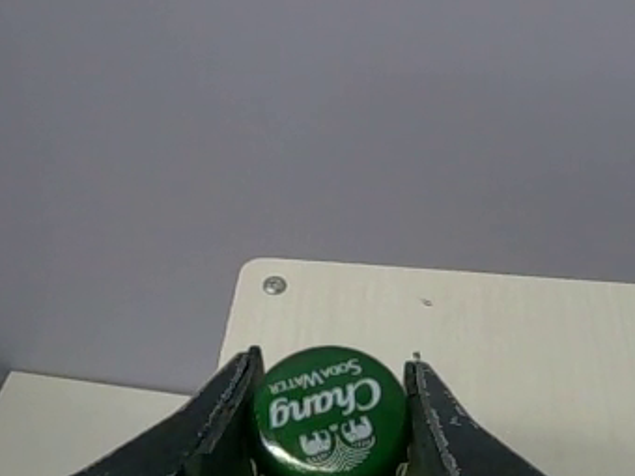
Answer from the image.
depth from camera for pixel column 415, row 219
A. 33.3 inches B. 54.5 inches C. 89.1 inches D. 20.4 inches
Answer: D. 20.4 inches
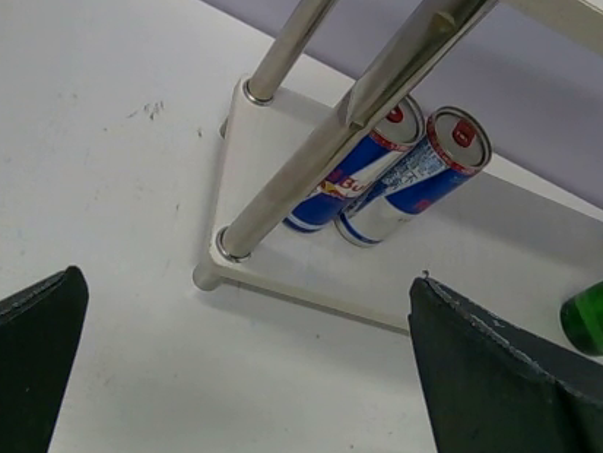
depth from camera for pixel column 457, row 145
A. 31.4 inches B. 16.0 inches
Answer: B. 16.0 inches
